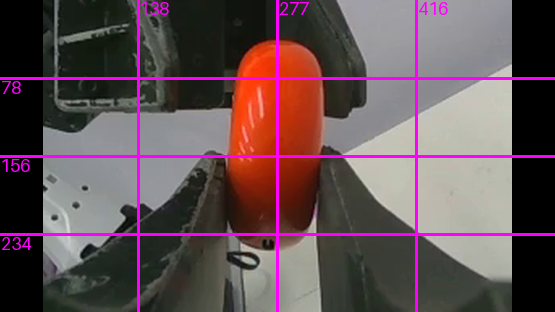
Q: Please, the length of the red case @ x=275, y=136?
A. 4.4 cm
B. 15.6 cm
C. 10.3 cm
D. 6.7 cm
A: A
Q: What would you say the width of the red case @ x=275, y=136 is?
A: 2.0 cm
